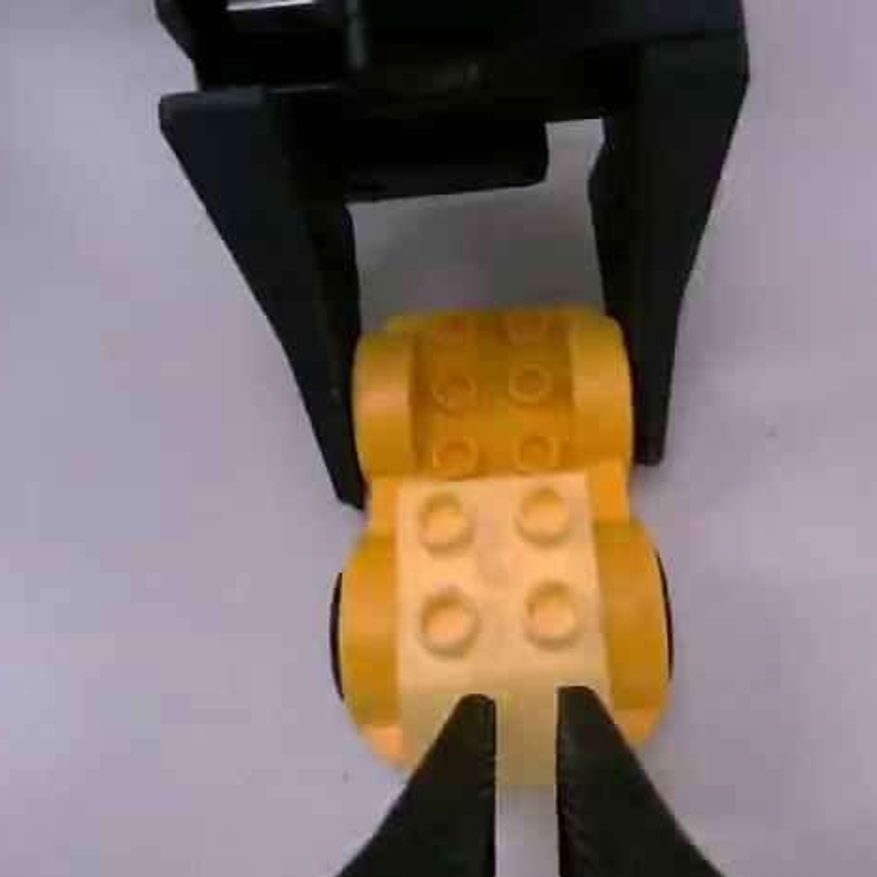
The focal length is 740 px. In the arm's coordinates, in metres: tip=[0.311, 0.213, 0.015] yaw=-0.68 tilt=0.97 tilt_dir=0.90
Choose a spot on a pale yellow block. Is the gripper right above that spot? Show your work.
Pale yellow block: pixel (499, 603)
Going straight down, the gripper lands at: (534, 754)
Gap right in the picture ≈ -0.005 m
Gap up in the picture ≈ 0.022 m
Picture right, in the arm's axes = (cos(yaw), sin(yaw)) = (cos(-0.68), sin(-0.68)) = (0.778, -0.629)
Picture up, in the arm's axes = (-sin(yaw), cos(yaw)) = (0.629, 0.778)
Move = gap right · picture right + gap up · picture up = -0.005 · (0.778, -0.629) + 0.022 · (0.629, 0.778) = (0.010, 0.020) m
New position = tip + move = (0.311, 0.213) + (0.010, 0.020) = (0.321, 0.233) m
Distance to move = √(0.010² + 0.020²) = 0.022 m
Lined up (within 0.02 m)? 0.022 ≥ 0.02, so no
